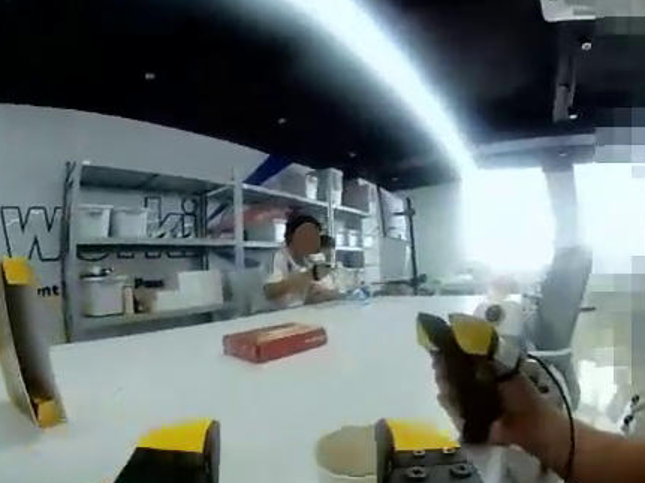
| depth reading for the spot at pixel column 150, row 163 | 2.75 m |
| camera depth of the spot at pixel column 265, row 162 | 4.13 m |
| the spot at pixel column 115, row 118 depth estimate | 2.45 m |
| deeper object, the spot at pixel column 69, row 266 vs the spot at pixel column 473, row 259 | the spot at pixel column 473, row 259 |
